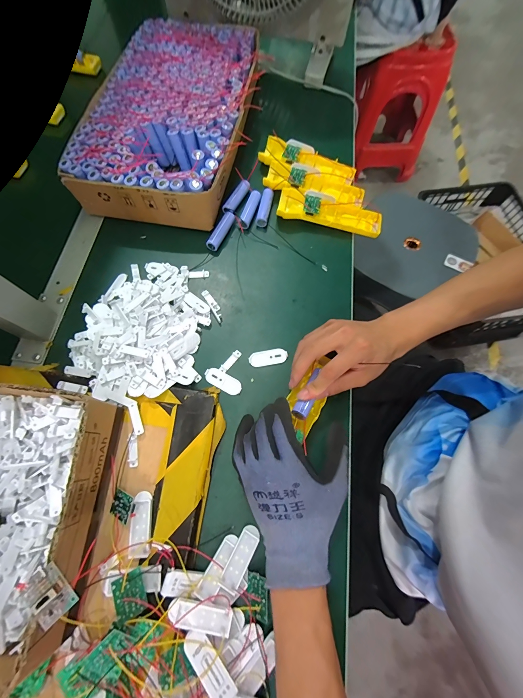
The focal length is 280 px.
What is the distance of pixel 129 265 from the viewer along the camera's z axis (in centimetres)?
42.1

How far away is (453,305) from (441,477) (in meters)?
0.23

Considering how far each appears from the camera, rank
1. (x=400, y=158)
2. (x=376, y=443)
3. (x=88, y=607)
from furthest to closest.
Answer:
(x=400, y=158) → (x=376, y=443) → (x=88, y=607)

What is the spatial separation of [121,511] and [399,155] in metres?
1.80

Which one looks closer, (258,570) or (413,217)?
(258,570)

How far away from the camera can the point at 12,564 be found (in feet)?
0.82

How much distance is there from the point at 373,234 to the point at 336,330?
0.22 metres

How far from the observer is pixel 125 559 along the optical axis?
0.28 meters

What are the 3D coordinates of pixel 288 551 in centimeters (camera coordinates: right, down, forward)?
(2.4, 18.4, 25.8)

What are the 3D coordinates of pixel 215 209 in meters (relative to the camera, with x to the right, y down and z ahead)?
(-0.069, -0.209, 0.429)

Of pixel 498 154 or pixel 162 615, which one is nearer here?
pixel 162 615

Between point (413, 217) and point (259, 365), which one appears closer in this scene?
point (259, 365)

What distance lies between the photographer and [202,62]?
0.49 metres

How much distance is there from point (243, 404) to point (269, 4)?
71.4cm

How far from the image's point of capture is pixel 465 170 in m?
1.61

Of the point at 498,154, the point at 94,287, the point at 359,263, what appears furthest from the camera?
the point at 498,154

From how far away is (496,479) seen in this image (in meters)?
0.31

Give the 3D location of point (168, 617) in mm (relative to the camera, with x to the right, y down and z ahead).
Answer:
(-84, 243, 259)

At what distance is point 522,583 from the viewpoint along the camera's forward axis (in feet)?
0.80

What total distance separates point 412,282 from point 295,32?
0.58 meters

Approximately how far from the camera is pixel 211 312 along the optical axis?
0.39m

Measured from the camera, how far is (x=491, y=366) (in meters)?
1.19

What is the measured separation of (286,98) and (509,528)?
2.529ft
